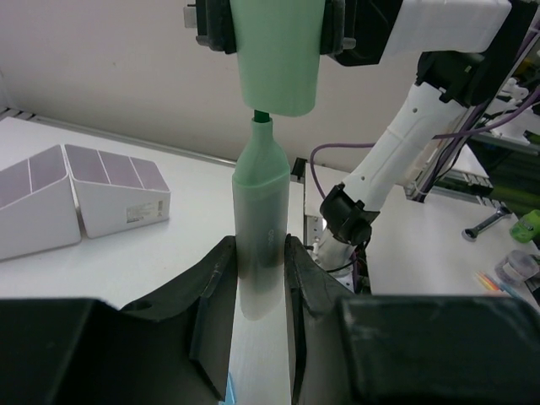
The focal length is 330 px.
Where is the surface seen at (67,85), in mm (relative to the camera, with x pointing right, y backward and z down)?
(-482, -768, -285)

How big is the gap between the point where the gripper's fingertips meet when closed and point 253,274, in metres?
0.016

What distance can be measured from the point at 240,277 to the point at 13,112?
0.911m

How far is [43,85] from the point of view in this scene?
772 millimetres

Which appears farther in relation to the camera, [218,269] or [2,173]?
[2,173]

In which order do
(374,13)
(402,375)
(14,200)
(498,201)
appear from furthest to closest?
1. (498,201)
2. (14,200)
3. (374,13)
4. (402,375)

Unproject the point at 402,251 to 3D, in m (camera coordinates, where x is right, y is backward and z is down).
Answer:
(0.279, -0.702, 0.095)

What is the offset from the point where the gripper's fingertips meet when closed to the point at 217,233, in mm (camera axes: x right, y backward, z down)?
(-98, -474, 34)

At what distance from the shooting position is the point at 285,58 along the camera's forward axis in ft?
0.277

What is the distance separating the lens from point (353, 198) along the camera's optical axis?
20.05 inches

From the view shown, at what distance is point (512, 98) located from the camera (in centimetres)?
112.8

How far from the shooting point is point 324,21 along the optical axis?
8.0 cm

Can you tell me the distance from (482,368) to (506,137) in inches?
60.57

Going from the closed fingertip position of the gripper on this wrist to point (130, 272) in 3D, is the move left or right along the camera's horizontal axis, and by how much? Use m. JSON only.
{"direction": "left", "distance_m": 0.221}

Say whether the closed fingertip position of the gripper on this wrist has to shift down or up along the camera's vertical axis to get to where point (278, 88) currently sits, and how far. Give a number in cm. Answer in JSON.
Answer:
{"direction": "up", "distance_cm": 4.9}

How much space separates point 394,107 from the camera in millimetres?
748

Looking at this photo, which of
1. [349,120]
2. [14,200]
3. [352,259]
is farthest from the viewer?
[349,120]

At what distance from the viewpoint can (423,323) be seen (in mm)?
32

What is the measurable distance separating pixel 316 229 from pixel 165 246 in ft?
0.984

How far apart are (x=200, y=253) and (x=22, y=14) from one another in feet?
2.036

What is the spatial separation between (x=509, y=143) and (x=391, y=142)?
1114 millimetres

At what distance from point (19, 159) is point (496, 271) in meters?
1.018

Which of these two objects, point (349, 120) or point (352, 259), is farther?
point (349, 120)

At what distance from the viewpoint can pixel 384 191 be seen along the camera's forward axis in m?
0.497

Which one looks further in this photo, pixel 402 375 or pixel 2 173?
pixel 2 173

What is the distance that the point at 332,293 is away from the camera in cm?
8.2

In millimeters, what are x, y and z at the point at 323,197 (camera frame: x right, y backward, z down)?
(114, -733, -21)
